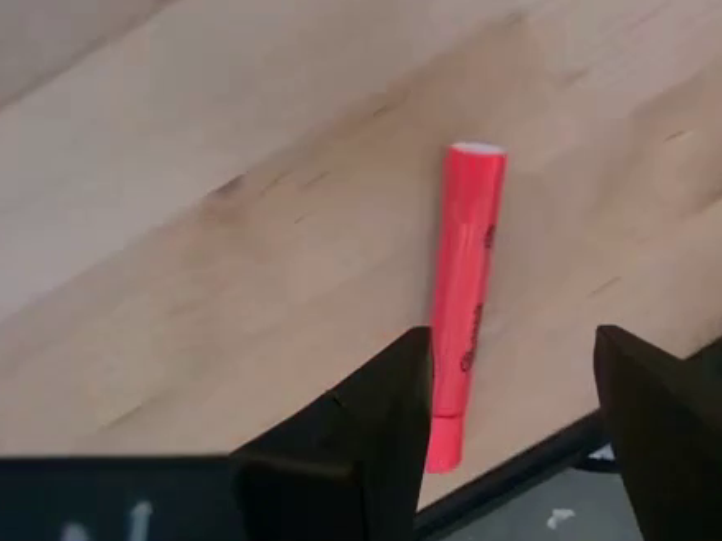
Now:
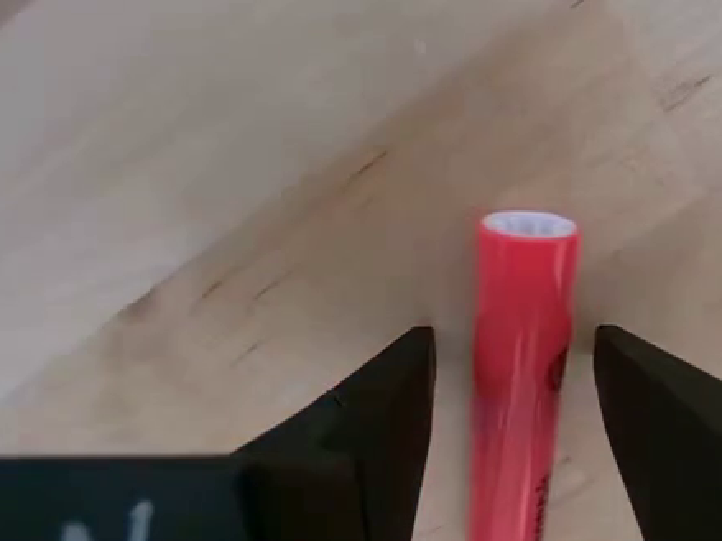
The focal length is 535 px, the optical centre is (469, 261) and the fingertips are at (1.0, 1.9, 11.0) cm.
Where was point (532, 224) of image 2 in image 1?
[480, 147]
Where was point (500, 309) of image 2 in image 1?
[458, 194]
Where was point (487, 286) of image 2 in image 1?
[451, 181]
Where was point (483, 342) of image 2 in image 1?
[446, 212]
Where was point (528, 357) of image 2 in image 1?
[473, 228]
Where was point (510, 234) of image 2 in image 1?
[467, 151]
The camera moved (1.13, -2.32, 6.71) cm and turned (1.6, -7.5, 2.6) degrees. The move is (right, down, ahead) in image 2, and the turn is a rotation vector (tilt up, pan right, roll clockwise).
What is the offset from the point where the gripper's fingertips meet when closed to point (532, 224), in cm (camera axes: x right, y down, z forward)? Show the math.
Same point in image 1: (480, 147)
Lens distortion: small
With the camera's turn undone = (480, 147) rotated by (-1.6, 7.5, -2.6) degrees = (545, 159)
Disparity in y = 159 - 224 = -65 px
Pixels from centre = 159 - 261 = -102 px
Depth = (focal length × move down - pixels from centre × move ahead) / disparity = (535 × (-2.32) - (-102) × 6.71) / (-65) = (-1241.2 - (-684.42)) / (-65) = -556.78 / (-65) = 8.6 cm
Right of the camera = (x - centre x) × depth / focal length = (532 - 469) × 8.6 / 535 = 1.0 cm
Down from the camera = (y - centre y) × depth / focal length = (224 - 261) × 8.6 / 535 = -0.6 cm
From the fingertips = (right, down, depth) - fingertips = (1.0, -0.6, 8.6) - (1.0, 1.9, 11.0) = (0.0, -2.5, -2.4) cm
Between the fingers? no
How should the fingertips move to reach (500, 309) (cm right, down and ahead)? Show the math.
Same point in image 1: (458, 194)
Lens distortion: small
With the camera's turn undone = (458, 194) rotated by (-1.6, 7.5, -2.6) degrees = (525, 208)
Disparity in y = 208 - 309 = -101 px
Pixels from centre = 208 - 261 = -53 px
Depth = (focal length × move down - pixels from centre × move ahead) / disparity = (535 × (-2.32) - (-53) × 6.71) / (-101) = (-1241.2 - (-355.63)) / (-101) = -885.57 / (-101) = 8.8 cm
Right of the camera = (x - centre x) × depth / focal length = (500 - 469) × 8.8 / 535 = 0.5 cm
Down from the camera = (y - centre y) × depth / focal length = (309 - 261) × 8.8 / 535 = 0.8 cm
From the fingertips = (right, down, depth) - fingertips = (0.5, 0.8, 8.8) - (1.0, 1.9, 11.0) = (-0.5, -1.1, -2.2) cm
Between the fingers? no
